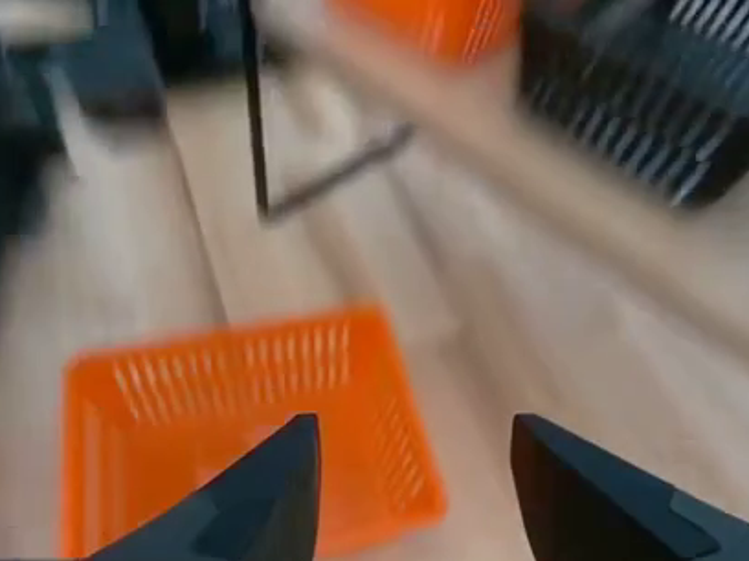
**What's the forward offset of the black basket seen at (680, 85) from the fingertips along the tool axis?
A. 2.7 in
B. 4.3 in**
B

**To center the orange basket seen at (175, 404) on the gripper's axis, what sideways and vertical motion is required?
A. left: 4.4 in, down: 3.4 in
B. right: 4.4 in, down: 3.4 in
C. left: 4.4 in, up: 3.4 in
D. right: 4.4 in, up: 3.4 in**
A

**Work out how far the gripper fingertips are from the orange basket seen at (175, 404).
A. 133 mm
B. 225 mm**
B

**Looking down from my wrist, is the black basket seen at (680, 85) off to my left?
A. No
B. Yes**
A

